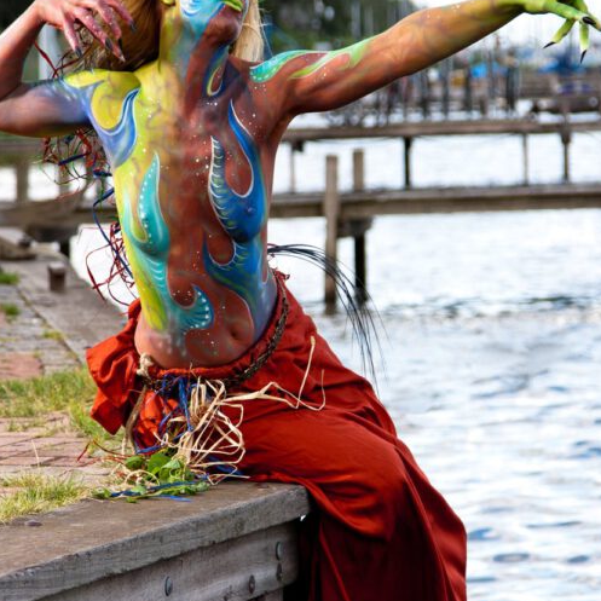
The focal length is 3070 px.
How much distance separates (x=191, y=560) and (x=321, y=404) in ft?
3.26

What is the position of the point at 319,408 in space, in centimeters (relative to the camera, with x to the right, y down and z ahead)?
(5, 29, 840)

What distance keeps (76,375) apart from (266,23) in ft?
12.1

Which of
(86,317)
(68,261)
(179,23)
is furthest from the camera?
(68,261)

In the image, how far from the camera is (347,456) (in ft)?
26.3

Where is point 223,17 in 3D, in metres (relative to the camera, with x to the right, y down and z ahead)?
(-0.21, -0.76, 8.25)

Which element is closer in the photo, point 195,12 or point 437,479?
point 195,12

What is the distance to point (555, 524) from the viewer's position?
16420 mm

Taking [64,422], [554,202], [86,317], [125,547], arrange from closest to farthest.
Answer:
1. [125,547]
2. [64,422]
3. [86,317]
4. [554,202]

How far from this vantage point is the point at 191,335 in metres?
8.54

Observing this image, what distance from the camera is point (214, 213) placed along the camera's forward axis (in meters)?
8.38

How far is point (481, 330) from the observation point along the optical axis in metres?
34.0

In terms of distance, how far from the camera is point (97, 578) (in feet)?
22.6

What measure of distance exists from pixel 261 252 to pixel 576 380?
58.8ft

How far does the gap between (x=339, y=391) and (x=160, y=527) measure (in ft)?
4.99

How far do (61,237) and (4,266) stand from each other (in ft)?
39.9

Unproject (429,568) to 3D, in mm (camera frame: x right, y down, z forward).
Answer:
(342, 710, 8126)

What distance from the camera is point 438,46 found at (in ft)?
26.0

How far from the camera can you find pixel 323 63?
831cm

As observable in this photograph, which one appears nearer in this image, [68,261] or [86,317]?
[86,317]

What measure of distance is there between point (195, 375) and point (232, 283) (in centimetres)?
27

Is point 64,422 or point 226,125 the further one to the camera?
point 64,422

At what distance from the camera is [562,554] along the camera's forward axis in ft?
50.4
